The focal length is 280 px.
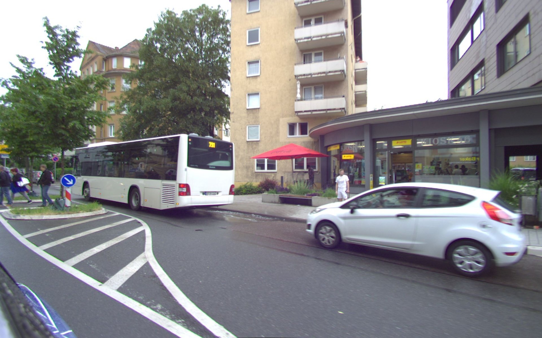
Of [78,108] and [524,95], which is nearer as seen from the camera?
[78,108]

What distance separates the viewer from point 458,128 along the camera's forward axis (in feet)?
41.9

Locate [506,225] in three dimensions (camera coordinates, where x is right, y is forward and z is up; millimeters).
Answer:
(3471, 4080, -812)

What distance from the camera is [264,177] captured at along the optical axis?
23.5 metres

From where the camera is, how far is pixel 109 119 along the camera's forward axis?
11.0 meters

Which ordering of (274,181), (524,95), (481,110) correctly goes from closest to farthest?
(524,95) < (481,110) < (274,181)

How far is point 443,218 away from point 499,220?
0.71 meters

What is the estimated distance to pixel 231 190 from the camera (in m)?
10.6

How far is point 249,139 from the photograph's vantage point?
24180 millimetres

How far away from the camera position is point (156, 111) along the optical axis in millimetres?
25931

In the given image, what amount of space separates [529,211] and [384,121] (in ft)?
36.7

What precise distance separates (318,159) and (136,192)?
14.2m

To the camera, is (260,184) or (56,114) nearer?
(56,114)

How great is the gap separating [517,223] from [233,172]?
8305 mm

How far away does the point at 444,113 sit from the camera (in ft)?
42.0

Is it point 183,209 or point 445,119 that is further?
point 445,119

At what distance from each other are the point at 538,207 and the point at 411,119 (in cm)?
1097

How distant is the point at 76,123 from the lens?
9.27m

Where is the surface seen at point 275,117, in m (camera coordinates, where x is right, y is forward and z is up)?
(0.75, 23.33, 4.07)

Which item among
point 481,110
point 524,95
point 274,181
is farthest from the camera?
point 274,181

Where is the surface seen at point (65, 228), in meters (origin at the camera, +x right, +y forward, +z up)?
(-5.33, 7.45, -1.56)

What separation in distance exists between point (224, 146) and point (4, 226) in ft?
22.0

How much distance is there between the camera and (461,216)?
4.41 metres
